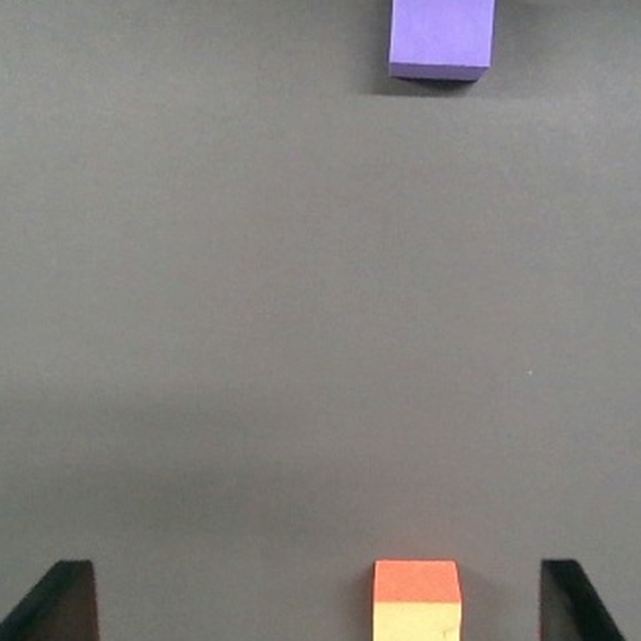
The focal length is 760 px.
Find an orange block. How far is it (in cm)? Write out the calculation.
Position in the image: (415, 591)
Endpoints: (374, 622), (460, 622)
Span in pixels = 460 - 374 = 86 px
Physical span: about 5.9 cm
Distance = focal length * physical span / span in pixels = 760 * 5.9 / 86 = 52.1 cm
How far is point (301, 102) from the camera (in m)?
0.527
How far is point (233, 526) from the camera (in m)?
0.579
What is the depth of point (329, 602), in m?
0.585
